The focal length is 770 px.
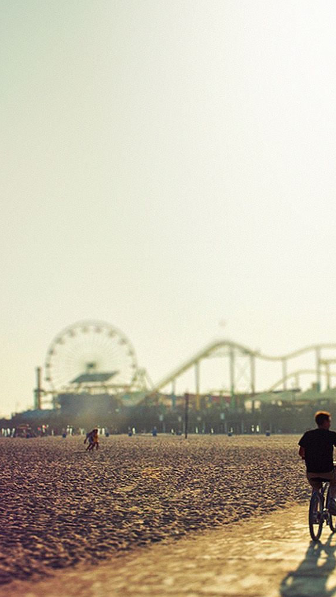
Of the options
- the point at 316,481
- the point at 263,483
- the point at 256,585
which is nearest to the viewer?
the point at 256,585

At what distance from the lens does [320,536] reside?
9.82 metres

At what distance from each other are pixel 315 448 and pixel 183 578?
307cm

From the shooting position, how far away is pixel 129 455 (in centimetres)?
3343

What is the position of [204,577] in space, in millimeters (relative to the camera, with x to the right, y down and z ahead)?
(344, 2652, 7314)

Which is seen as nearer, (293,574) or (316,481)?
(293,574)

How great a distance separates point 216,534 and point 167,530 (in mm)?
780

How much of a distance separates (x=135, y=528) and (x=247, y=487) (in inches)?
269

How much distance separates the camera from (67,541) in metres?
9.77

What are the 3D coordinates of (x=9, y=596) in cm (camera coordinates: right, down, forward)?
(-139, 261, 675)

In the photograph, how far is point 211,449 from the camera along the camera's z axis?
39.5m

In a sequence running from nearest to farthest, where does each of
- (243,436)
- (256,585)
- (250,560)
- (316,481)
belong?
(256,585) → (250,560) → (316,481) → (243,436)

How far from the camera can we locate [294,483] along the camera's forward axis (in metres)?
18.5

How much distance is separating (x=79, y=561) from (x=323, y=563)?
2.61 m

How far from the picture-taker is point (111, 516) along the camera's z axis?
12262mm

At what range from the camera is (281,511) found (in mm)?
12923

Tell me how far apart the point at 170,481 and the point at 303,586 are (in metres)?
12.5

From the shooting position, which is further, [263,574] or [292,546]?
[292,546]

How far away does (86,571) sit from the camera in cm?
787

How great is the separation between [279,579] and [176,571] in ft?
3.65

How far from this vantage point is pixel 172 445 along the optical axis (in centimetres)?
4490

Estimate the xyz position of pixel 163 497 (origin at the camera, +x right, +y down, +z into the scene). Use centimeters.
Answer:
(-9, 395, 1530)

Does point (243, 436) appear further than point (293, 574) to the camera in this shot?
Yes
